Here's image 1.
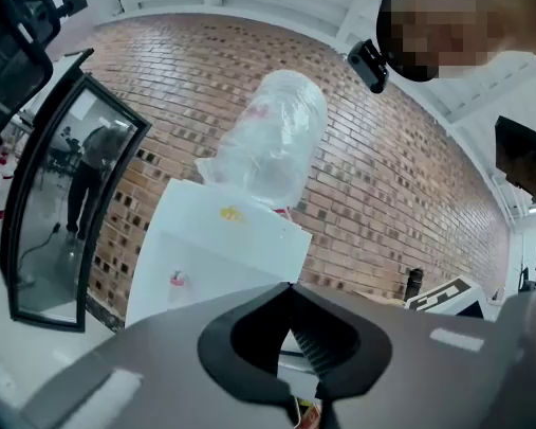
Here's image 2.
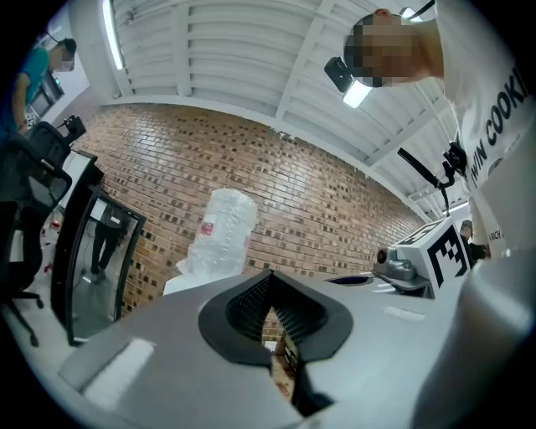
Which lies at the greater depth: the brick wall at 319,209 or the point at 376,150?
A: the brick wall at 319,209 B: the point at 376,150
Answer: B
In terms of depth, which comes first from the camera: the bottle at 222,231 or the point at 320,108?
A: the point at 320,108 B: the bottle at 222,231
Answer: B
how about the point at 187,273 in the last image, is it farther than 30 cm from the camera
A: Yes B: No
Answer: A
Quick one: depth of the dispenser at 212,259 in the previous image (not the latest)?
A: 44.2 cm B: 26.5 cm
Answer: B
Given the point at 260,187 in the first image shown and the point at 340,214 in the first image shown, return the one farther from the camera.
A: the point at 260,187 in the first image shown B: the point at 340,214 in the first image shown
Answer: B
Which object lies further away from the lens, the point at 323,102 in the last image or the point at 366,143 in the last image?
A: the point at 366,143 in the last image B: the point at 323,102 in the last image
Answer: A
